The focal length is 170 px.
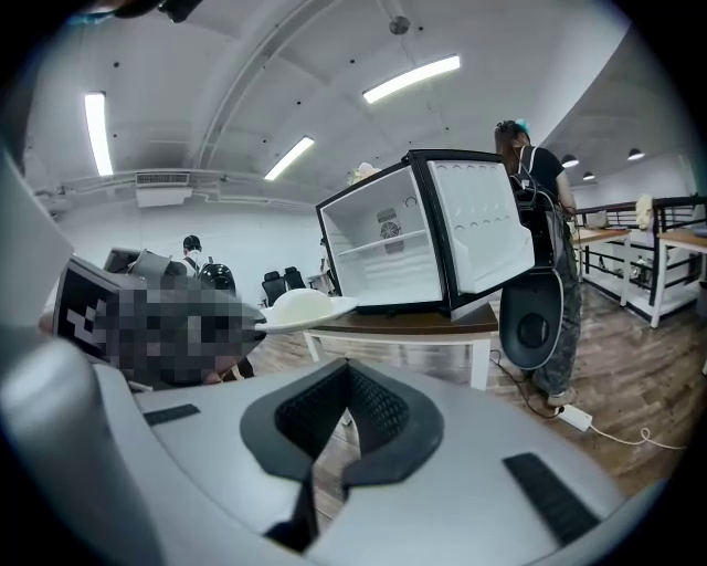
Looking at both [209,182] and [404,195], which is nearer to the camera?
[404,195]

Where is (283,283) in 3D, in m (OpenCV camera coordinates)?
(-1.547, 0.097, 3.580)

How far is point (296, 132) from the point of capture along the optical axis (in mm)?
2604

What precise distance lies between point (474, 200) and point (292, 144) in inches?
157.74

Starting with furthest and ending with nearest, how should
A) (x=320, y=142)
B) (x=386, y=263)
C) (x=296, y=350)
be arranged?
(x=320, y=142), (x=296, y=350), (x=386, y=263)

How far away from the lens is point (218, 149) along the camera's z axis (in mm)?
2210

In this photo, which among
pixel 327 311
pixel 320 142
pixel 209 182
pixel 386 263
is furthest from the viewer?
pixel 320 142

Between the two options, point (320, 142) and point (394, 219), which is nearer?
point (394, 219)

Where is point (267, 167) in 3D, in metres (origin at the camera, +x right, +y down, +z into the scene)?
(-2.048, -2.707, 3.355)

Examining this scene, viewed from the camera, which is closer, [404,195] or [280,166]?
[404,195]

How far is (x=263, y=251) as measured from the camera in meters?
3.666

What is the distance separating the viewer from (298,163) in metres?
3.570

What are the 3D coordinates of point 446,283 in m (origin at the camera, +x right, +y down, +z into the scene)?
(0.261, 0.012, 0.428)

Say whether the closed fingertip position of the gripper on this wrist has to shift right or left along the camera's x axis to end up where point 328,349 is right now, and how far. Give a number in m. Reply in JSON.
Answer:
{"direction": "left", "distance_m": 0.279}

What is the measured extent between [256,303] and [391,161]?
5035mm

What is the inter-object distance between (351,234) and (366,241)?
0.257ft

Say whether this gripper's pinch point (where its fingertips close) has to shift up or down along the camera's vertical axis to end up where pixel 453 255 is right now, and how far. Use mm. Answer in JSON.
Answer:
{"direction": "up", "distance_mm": 116}

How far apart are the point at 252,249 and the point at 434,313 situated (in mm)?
3999

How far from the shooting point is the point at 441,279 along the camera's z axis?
45.4 centimetres

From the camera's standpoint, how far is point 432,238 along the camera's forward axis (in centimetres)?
43.9

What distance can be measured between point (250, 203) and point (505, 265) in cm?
470.0

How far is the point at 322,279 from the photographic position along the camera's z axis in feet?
15.516

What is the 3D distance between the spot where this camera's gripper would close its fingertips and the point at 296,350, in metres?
2.254

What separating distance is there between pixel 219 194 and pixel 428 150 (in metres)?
3.909

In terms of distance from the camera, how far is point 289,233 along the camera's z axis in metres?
4.302

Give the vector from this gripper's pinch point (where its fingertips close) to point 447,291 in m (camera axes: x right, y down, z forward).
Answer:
(0.274, -0.019, 0.324)

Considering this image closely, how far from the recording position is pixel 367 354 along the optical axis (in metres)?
1.652
